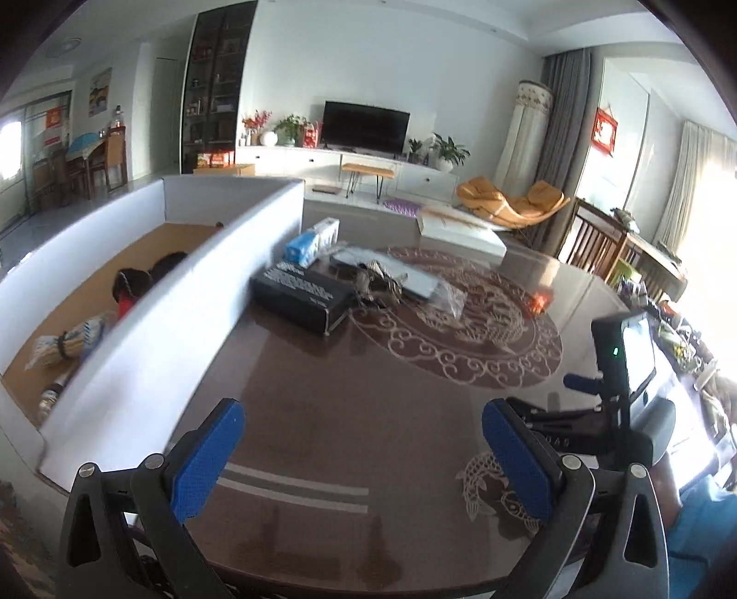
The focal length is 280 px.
Question: how much behind the spot at 327,203 is the spot at 307,146
In centimetres, please. A rough figure will do.
Answer: about 192 centimeters

Question: Which is nearer to us in this shot, the spot at 278,544 or the spot at 429,530?
Answer: the spot at 278,544

Question: Length of the straight line joining the spot at 307,146 and the spot at 473,447 (centimetres)? A rough figure will do.
Answer: about 315 centimeters

